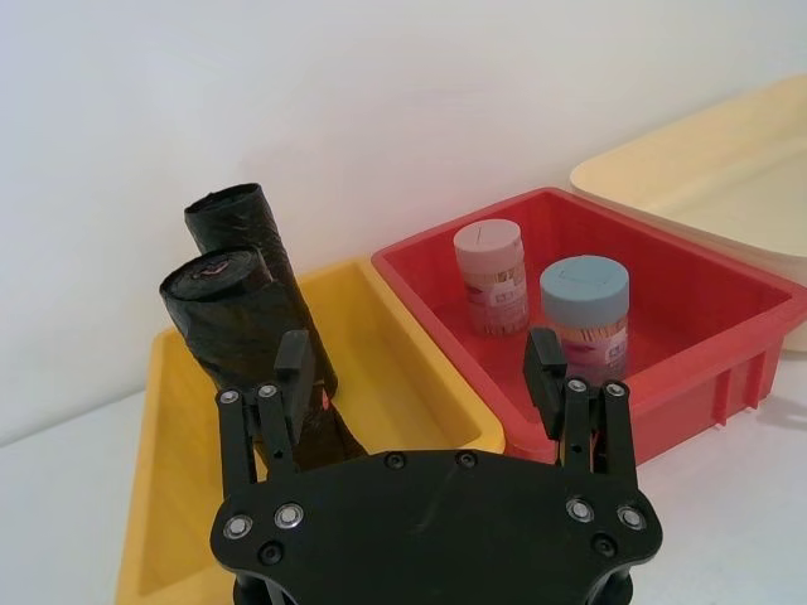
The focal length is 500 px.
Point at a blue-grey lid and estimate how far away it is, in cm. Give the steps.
Location: (584, 289)
Endpoints: (541, 291), (628, 291)
Apparent size = 628 − 541 = 87 px
True size ≈ 4.8 cm
Distance from the camera = focal length × true size ÷ apparent size = 500 × 4.8 ÷ 87 = 27.6 cm
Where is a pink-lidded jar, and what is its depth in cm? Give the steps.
Location: (488, 246)
Endpoints: (484, 221), (504, 334)
Apparent size = √((504 − 484)² + (334 − 221)²) = 115 px
True size ≈ 8.9 cm
Distance from the camera = focal length × true size ÷ apparent size = 500 × 8.9 ÷ 115 = 38.7 cm
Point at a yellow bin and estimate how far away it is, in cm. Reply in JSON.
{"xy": [401, 397], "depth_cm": 37.2}
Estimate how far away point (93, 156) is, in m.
0.35
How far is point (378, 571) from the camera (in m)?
0.09
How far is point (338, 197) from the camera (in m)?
0.44
